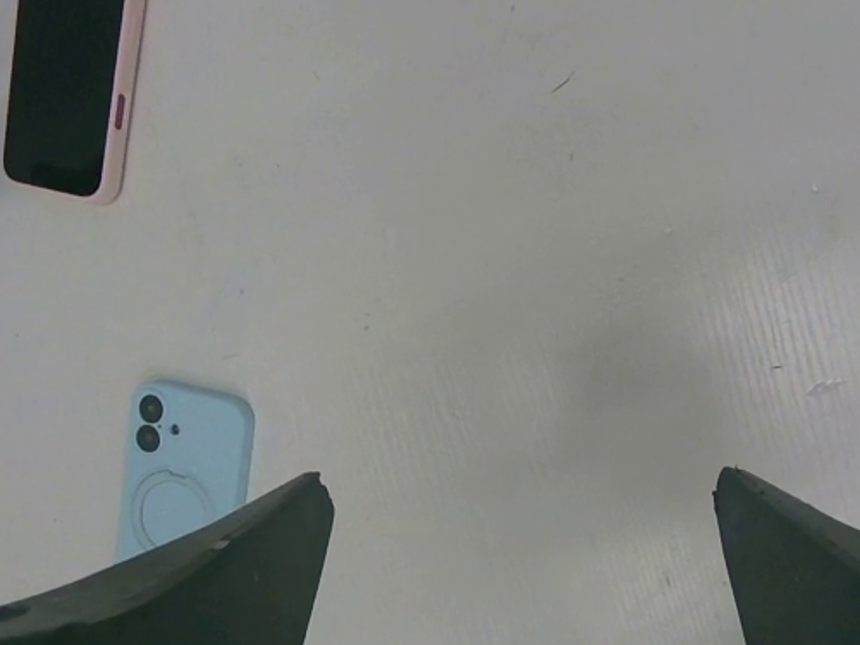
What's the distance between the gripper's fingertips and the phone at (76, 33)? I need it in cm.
about 40.6 centimetres
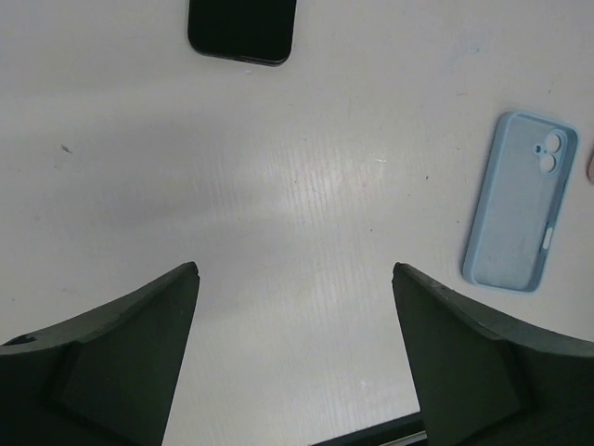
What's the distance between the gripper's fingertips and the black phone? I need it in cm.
about 18.7 centimetres
